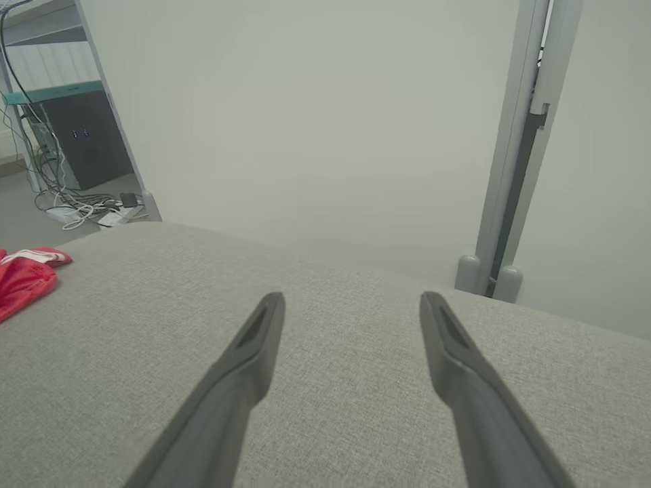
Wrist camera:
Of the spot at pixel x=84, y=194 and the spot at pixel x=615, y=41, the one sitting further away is the spot at pixel x=84, y=194.
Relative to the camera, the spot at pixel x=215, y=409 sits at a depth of 65 millimeters.
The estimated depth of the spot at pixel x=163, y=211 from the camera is 1103 millimeters.
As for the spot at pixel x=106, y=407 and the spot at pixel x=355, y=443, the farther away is the spot at pixel x=106, y=407.
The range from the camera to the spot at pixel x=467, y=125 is 529 millimeters.
